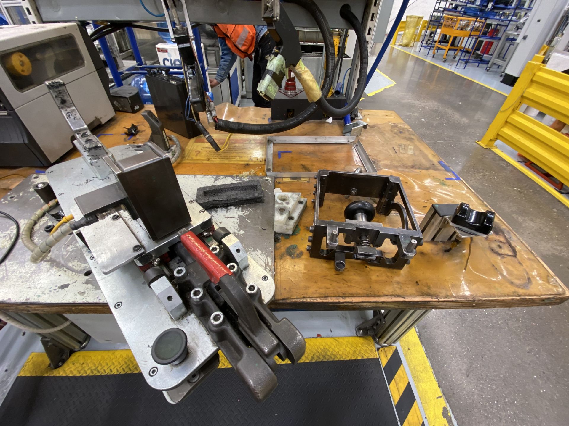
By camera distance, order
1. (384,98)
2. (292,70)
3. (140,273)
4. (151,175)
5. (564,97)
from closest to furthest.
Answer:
(151,175) → (140,273) → (292,70) → (564,97) → (384,98)

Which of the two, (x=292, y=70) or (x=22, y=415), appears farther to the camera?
(x=22, y=415)

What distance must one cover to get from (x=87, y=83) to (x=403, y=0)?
4.62ft

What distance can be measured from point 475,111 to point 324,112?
3684mm

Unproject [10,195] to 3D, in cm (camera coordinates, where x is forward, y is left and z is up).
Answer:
(86, 92, 6)

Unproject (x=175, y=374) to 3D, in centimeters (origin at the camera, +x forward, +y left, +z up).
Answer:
(42, 18, -27)

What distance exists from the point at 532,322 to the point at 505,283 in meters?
1.13

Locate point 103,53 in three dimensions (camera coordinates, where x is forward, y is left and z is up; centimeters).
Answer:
(215, 153, 135)

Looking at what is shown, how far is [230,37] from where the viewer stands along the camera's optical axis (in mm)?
2193

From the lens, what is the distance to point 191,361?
429mm

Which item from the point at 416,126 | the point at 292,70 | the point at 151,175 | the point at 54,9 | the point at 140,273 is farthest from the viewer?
the point at 416,126

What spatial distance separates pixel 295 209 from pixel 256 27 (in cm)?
217

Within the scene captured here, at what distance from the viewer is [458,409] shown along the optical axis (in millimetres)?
1109

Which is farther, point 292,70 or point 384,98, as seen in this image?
point 384,98

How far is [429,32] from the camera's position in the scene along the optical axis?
698 centimetres

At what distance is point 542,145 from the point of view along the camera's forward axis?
2.22 meters

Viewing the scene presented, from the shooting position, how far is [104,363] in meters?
1.13

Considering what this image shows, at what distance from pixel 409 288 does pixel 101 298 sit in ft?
2.53

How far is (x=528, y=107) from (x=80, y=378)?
180 inches

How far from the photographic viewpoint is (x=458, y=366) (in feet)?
4.07

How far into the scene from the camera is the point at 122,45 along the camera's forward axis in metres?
3.66

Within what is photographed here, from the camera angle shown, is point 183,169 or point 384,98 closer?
point 183,169

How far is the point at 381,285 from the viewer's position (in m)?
0.68
